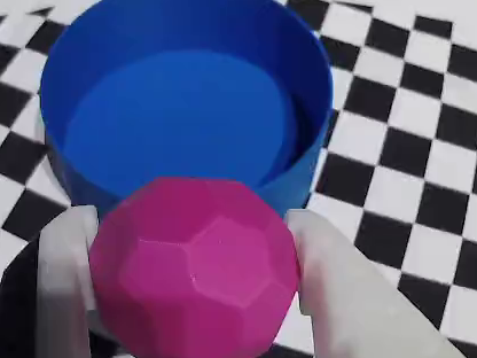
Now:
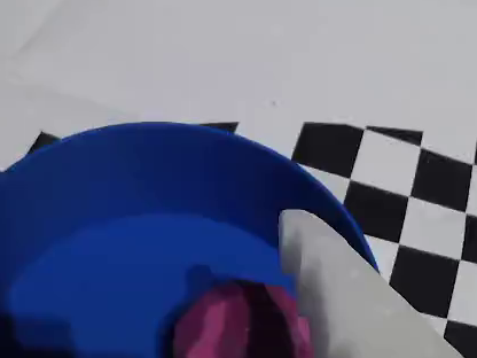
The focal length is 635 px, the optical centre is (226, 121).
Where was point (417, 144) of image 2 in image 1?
[369, 13]
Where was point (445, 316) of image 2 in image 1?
[384, 123]
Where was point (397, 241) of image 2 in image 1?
[351, 71]
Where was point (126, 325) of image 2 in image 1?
[164, 118]
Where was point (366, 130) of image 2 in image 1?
[332, 3]
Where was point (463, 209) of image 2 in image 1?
[400, 57]
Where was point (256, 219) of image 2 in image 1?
[253, 51]
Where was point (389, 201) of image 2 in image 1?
[346, 48]
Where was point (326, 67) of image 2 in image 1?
out of view
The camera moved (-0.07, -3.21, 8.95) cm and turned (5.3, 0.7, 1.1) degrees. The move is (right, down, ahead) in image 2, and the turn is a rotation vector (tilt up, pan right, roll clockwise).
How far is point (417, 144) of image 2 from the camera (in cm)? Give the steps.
Match in image 1: (369, 13)
Lens distortion: too large to triangulate
Depth: about 20.2 cm
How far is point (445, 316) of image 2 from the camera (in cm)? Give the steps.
Match in image 1: (384, 123)
Lens distortion: too large to triangulate
Depth: about 16.0 cm
